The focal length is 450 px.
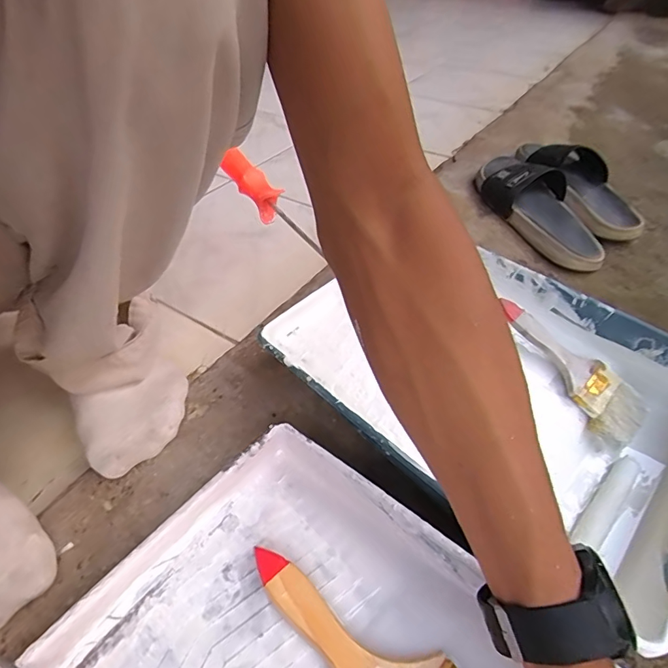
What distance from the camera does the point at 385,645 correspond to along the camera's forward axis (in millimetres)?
285

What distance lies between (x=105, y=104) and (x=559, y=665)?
30.0 cm

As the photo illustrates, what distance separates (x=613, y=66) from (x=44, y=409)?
175.3cm

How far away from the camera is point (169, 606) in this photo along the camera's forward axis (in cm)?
29.7

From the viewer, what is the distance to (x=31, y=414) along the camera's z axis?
0.443 meters

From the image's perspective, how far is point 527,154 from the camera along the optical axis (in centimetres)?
77.8

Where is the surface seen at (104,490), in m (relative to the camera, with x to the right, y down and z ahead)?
(-0.187, 0.128, 0.364)

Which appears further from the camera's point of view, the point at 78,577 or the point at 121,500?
the point at 121,500

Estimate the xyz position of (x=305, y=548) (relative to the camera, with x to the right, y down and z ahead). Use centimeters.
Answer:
(-2.1, 15.7, 32.5)

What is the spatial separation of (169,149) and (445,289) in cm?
13.9

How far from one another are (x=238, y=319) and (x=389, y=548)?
1.025 ft

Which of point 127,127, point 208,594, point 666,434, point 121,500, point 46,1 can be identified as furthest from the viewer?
point 666,434

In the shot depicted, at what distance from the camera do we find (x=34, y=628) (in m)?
0.297

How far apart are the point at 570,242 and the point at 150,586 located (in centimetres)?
63.1

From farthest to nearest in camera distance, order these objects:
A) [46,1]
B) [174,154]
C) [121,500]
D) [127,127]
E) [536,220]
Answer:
[536,220], [121,500], [174,154], [127,127], [46,1]

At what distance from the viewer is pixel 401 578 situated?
31.4cm

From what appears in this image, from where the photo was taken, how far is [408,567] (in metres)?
0.318

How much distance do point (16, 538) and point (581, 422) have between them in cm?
48.2

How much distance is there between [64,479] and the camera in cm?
39.4

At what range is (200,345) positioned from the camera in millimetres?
504

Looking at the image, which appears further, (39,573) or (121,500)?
(121,500)

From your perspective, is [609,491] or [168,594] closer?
[168,594]

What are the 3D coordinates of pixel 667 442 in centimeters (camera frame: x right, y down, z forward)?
(32.1, 10.4, 42.9)
